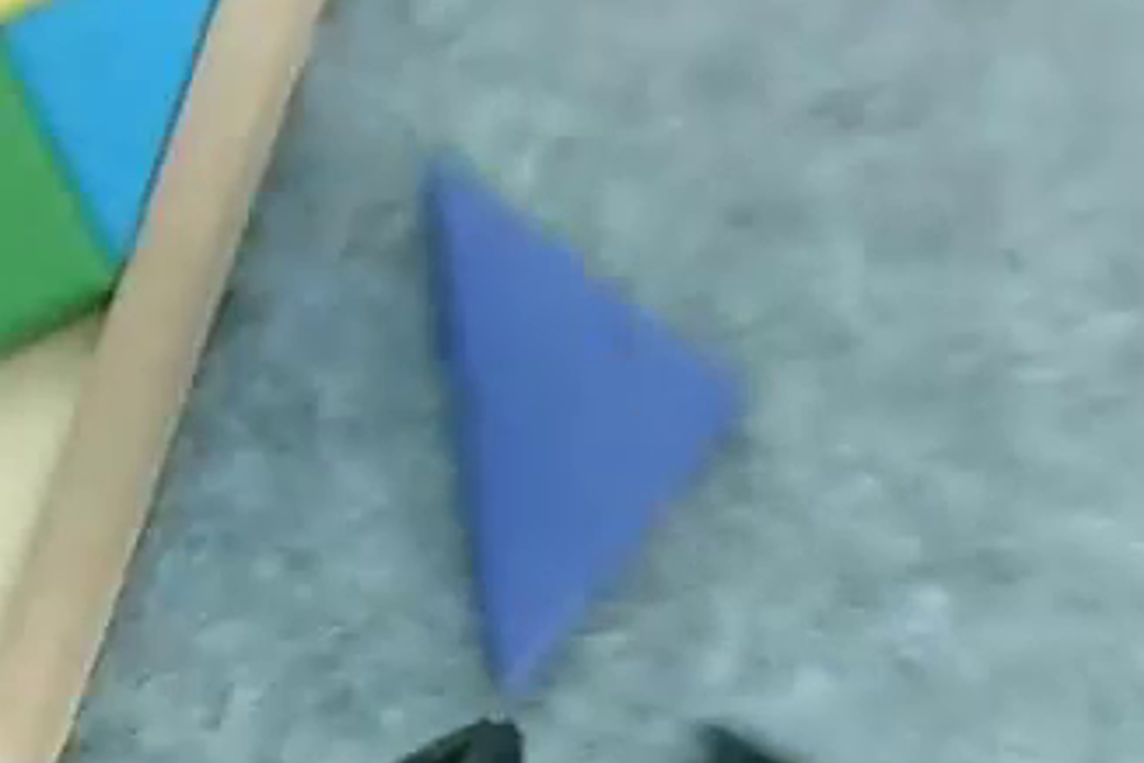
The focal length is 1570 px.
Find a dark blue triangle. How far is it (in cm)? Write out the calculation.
Pixel: (589, 411)
Endpoints: (460, 427), (737, 388)
Apparent span = sqrt((737 - 460)**2 + (427 - 388)**2) = 280 px
Physical span ~ 3.4 cm
Distance from the camera = focal length * physical span / apparent span = 1570 * 3.4 / 280 = 19.1 cm
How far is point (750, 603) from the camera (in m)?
0.195
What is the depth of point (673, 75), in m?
0.203
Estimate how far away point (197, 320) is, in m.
0.196
